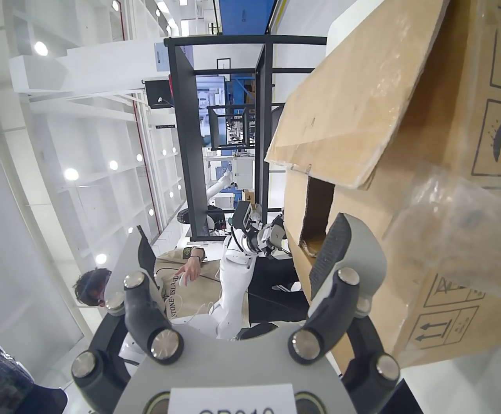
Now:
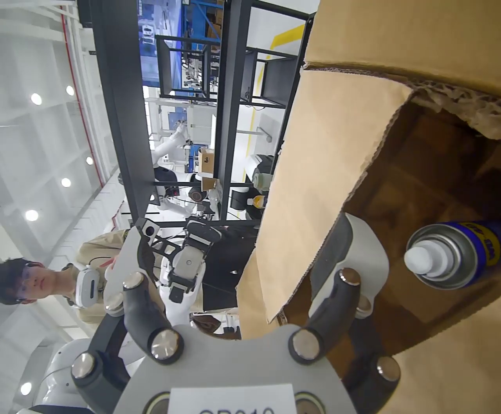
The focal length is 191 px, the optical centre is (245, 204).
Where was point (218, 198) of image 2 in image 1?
[259, 218]
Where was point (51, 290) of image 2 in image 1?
hidden
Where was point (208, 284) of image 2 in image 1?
[254, 295]
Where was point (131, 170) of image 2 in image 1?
[194, 195]
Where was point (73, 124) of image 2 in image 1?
[140, 183]
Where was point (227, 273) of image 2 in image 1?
[271, 287]
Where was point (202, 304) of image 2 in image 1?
[248, 315]
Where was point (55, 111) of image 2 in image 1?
[127, 174]
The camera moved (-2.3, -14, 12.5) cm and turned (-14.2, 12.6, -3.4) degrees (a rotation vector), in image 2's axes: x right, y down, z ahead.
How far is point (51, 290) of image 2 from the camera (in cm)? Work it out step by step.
In image 1: hidden, so can't triangulate
Depth ≈ 70.4 cm
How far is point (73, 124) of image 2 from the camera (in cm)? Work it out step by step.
In image 1: (140, 183)
Lens distortion: too large to triangulate
Depth ≈ 402.4 cm
